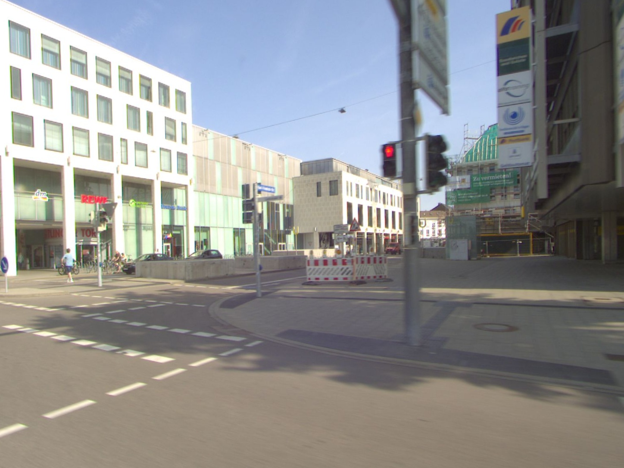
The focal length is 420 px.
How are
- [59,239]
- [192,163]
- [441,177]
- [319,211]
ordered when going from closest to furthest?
1. [441,177]
2. [59,239]
3. [192,163]
4. [319,211]

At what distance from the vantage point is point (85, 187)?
4150 centimetres

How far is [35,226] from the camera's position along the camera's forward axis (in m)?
41.7

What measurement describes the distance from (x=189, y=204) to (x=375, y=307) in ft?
140

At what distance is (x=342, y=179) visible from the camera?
73.7 metres

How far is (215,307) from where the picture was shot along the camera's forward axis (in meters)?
11.6

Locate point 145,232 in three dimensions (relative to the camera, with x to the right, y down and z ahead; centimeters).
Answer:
(-1940, -25, 4793)

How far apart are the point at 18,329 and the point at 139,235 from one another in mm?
41406

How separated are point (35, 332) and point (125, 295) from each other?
6728 mm

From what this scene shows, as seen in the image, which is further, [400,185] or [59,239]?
[59,239]

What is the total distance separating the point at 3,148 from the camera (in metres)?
32.0

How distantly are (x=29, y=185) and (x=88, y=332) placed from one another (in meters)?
36.2

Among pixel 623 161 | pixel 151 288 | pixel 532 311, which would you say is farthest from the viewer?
pixel 151 288

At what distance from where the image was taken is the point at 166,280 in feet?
64.2

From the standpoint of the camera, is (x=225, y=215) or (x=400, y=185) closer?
(x=400, y=185)

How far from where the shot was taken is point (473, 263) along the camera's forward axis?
3593 centimetres

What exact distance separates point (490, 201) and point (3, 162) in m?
58.0

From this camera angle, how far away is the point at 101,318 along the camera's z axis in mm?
9778

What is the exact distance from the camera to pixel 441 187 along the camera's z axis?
7164mm

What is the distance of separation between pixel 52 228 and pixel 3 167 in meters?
11.9

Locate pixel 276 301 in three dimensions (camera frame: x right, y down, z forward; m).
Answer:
(-1.10, 1.94, 12.64)

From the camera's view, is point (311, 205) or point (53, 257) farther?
point (311, 205)

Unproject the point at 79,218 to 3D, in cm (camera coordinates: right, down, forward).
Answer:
(-2331, -150, 4077)
